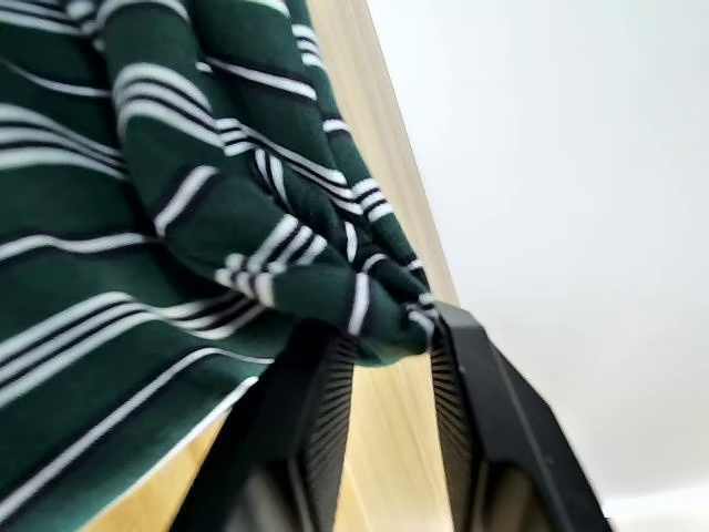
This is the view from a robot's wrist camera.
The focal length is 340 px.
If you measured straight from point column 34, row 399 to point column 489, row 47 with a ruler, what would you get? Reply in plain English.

60.4 centimetres

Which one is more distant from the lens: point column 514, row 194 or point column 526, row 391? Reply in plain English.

Point column 514, row 194 is further.

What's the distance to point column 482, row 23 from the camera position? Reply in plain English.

Around 47.5 centimetres.

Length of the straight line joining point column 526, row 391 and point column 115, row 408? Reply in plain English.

Just about 9.5 centimetres.

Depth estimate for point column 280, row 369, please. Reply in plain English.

I'd estimate 6.2 centimetres.

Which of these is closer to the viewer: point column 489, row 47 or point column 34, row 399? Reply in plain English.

Point column 34, row 399, by the look of it.

